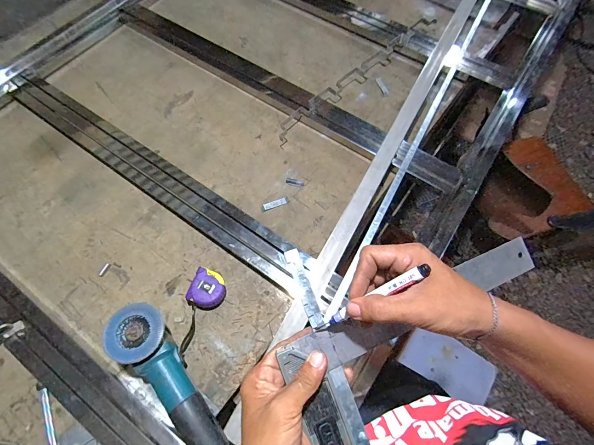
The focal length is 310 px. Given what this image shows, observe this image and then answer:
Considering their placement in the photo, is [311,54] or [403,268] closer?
[403,268]

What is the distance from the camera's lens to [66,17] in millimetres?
1011

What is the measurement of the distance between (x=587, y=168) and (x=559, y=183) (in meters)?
0.722

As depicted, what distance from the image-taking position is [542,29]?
941 mm

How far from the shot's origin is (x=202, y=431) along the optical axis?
49.9cm

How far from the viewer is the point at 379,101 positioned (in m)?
0.855

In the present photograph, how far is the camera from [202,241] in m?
0.697

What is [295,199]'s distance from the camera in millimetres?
743

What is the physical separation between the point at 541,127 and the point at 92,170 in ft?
6.933

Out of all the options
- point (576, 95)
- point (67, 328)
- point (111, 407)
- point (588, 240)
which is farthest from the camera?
point (576, 95)

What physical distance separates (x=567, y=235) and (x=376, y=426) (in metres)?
1.674

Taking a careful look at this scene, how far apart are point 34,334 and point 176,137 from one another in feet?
1.700

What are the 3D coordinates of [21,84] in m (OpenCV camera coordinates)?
(-0.751, -0.376, 0.848)

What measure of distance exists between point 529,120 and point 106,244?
2127mm

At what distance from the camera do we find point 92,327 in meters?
0.618

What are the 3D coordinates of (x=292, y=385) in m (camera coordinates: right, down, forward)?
(-0.005, 0.153, 0.290)

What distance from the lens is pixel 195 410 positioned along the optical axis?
0.514 meters

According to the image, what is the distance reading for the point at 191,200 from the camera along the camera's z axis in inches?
26.72

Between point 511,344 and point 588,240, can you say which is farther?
point 588,240

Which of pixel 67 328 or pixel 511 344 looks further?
pixel 67 328

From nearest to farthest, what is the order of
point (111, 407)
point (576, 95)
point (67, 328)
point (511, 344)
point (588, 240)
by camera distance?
1. point (511, 344)
2. point (111, 407)
3. point (67, 328)
4. point (588, 240)
5. point (576, 95)

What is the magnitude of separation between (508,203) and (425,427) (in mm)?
973

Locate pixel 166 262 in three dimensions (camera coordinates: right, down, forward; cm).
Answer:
(-28.4, 8.8, 67.8)
